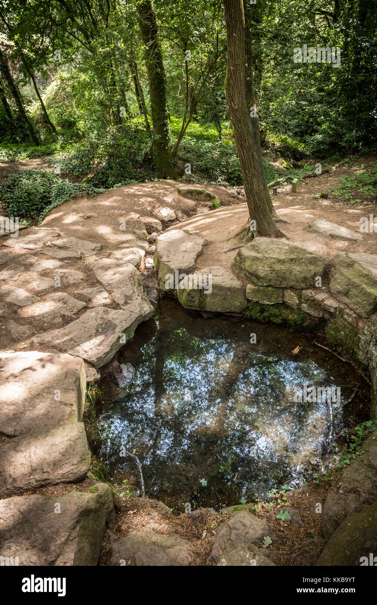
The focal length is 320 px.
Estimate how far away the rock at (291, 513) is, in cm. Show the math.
Edge pixels: (273, 511), (302, 522)
Real span ≈ 27.4 cm
Span in the image = √((302 - 273)² + (522 - 511)²) = 31 px
Distance = focal length × real span / span in the image = 320 × 27.4 / 31 = 282.8 cm
